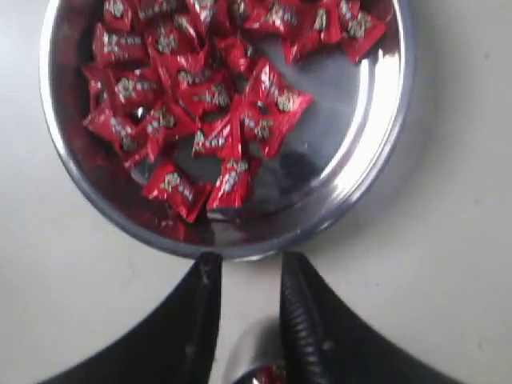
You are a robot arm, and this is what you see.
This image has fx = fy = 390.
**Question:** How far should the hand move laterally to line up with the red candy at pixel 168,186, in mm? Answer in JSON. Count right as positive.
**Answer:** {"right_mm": -56}

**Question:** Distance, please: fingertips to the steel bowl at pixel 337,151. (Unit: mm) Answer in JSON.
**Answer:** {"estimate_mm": 162}

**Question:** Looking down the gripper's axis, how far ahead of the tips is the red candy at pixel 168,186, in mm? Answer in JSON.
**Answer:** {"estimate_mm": 146}

